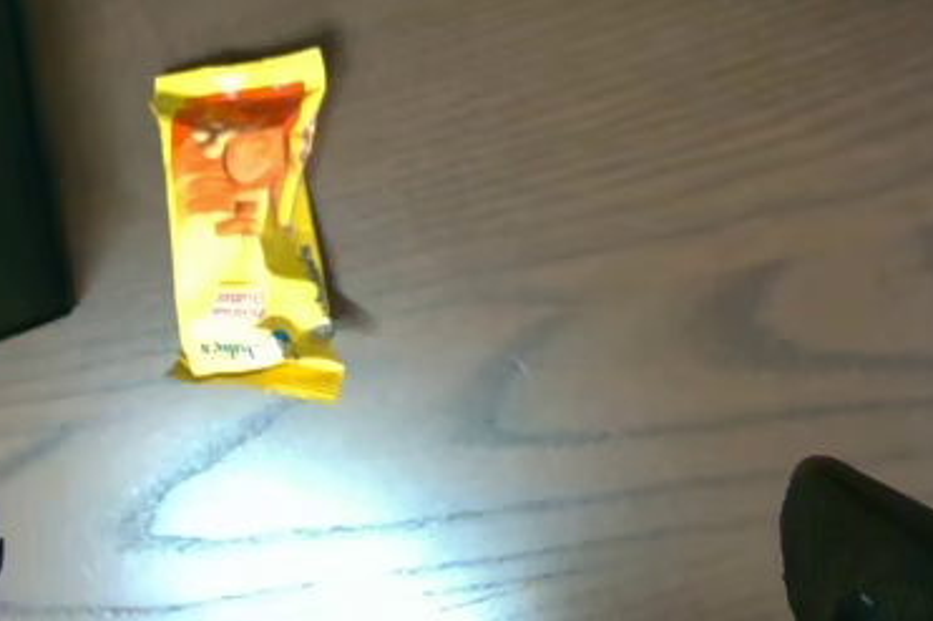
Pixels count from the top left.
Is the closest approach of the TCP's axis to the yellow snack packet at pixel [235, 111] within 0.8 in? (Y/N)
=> N
